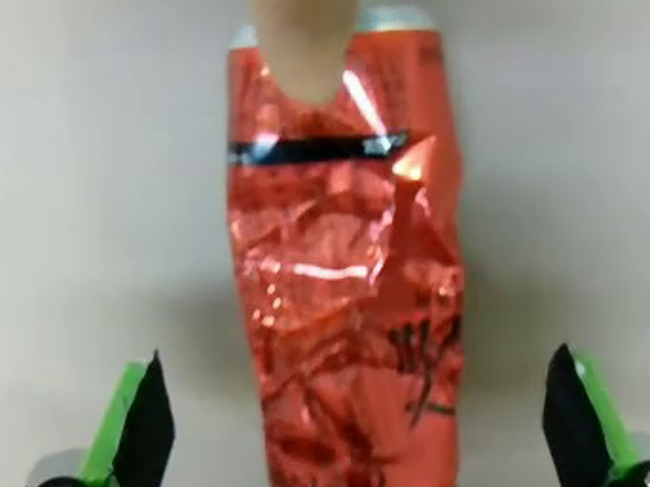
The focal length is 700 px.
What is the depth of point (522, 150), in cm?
18.6
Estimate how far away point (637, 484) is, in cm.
9.9
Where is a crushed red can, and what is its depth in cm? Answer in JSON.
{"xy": [349, 270], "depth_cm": 15.3}
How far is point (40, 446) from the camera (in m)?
0.217
